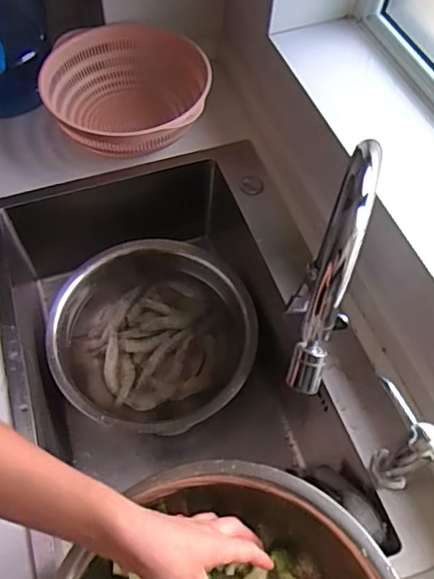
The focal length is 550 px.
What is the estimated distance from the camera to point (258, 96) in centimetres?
104.0

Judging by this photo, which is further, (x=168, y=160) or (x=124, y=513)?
(x=168, y=160)

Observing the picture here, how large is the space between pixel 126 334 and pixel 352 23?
606 mm

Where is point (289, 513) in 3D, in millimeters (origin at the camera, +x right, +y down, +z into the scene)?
(75, 235, 605)

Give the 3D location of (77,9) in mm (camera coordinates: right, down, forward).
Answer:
(-323, -652, 1205)

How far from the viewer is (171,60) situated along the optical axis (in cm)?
94.3

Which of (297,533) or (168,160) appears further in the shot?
(168,160)

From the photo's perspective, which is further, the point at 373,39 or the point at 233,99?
the point at 233,99

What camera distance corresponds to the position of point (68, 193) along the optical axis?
849 mm

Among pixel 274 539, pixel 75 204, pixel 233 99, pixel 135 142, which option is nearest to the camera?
pixel 274 539

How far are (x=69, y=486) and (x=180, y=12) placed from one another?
1.207 m

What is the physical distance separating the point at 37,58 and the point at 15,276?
382 millimetres

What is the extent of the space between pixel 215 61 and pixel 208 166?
0.799ft

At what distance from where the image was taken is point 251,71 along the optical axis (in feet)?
3.343

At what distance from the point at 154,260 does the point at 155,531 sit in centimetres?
54.9

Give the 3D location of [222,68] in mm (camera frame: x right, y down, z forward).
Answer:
(10, -415, 997)

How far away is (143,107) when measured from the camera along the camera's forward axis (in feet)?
3.188

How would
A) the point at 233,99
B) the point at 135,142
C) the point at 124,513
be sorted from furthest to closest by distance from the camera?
the point at 233,99 > the point at 135,142 > the point at 124,513

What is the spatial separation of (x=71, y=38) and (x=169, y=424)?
25.23 inches

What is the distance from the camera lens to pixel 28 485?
43.2 cm

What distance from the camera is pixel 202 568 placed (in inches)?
18.47

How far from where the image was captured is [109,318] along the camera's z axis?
924mm

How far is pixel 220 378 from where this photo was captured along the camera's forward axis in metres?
0.871
